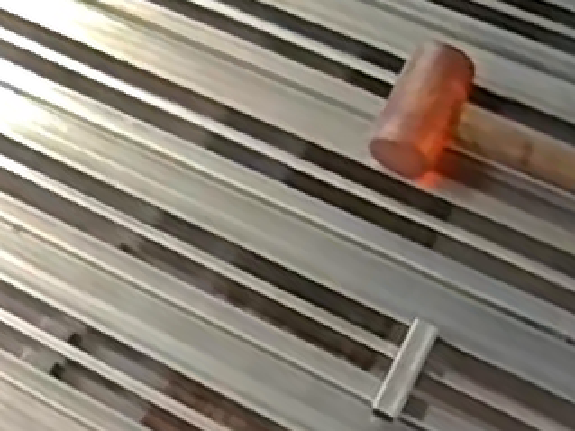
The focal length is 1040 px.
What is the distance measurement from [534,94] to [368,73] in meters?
0.153

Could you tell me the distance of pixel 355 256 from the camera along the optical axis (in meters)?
0.885

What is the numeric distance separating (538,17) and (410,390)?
41.0 cm

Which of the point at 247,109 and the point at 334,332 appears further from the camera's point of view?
the point at 247,109

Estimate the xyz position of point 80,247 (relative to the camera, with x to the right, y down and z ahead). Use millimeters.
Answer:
(-180, 28, 894)

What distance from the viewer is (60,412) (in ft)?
2.693

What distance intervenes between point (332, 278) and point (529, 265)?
0.165m

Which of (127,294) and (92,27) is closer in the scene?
(127,294)

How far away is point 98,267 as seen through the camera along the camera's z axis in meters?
0.886

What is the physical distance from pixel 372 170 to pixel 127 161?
0.222 metres

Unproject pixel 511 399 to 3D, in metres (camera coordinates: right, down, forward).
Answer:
(0.176, 0.145, 0.825)

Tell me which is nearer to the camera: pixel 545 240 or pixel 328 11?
pixel 545 240

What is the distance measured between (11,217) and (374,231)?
319 millimetres

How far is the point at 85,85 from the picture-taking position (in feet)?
3.225

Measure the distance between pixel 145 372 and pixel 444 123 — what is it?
1.077ft

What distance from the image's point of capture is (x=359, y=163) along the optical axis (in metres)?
0.926

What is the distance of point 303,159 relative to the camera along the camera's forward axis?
0.934 m

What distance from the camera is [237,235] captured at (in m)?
0.901

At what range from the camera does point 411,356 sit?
820 mm

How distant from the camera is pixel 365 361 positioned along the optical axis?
0.861 meters

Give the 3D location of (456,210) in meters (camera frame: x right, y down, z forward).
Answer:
(0.147, -0.005, 0.907)
